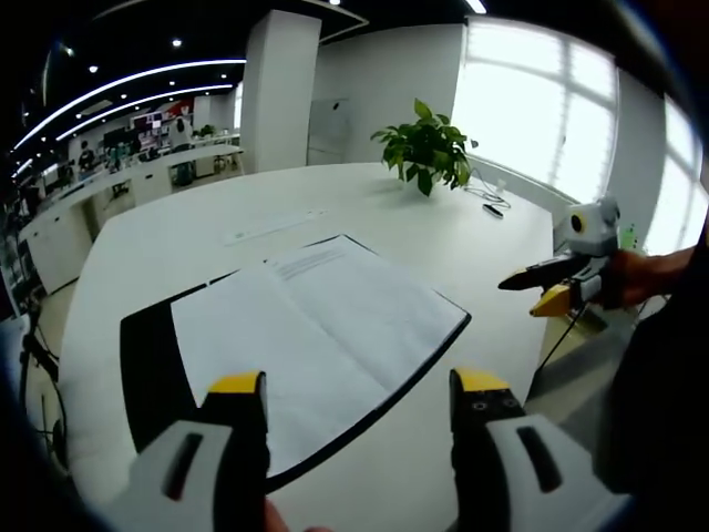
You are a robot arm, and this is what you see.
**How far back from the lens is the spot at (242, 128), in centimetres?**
Approximately 236.6 cm.

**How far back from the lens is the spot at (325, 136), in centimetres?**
Approximately 310.9 cm.

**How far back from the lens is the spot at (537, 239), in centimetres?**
Approximately 71.7 cm.

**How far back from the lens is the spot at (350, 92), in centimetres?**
Approximately 258.2 cm.

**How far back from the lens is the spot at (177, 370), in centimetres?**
Approximately 20.1 cm.

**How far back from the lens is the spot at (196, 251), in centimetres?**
Approximately 41.1 cm.

